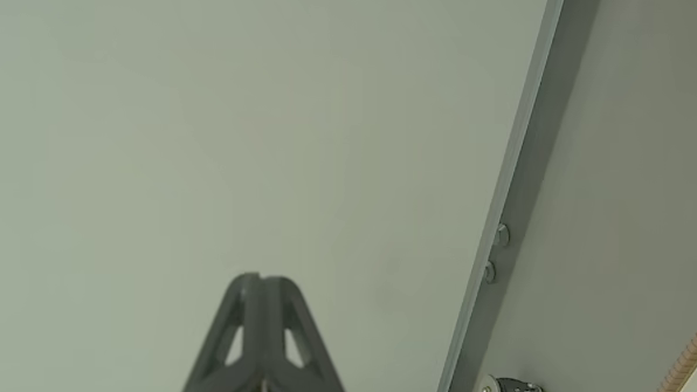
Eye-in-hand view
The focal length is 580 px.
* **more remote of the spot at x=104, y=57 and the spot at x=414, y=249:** spot at x=414, y=249
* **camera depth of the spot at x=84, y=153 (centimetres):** 65.5
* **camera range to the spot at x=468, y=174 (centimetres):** 79.8
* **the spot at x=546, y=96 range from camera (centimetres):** 85.6
